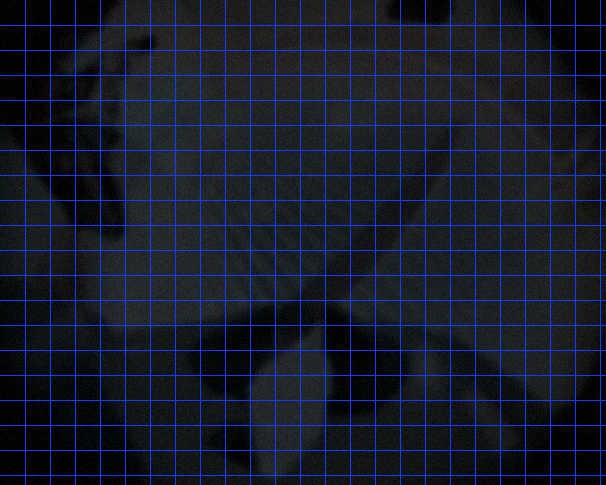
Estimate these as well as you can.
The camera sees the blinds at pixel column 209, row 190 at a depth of 10 in.
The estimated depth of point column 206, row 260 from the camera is 8 in.
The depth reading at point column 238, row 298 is 7 in.
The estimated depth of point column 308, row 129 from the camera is 10 in.
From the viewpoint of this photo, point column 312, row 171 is 8 in away.
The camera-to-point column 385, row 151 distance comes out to 8 in.
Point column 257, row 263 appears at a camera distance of 7 in.
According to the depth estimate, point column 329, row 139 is 9 in from the camera.
